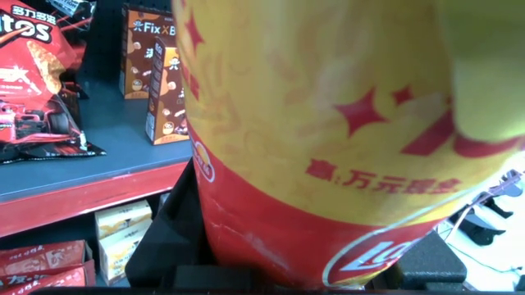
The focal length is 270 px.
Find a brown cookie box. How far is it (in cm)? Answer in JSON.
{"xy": [166, 127], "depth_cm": 48.3}
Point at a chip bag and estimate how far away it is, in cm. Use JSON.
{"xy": [44, 28], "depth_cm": 34.2}
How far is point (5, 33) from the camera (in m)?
0.31
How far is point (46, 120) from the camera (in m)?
0.35
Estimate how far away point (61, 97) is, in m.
0.36
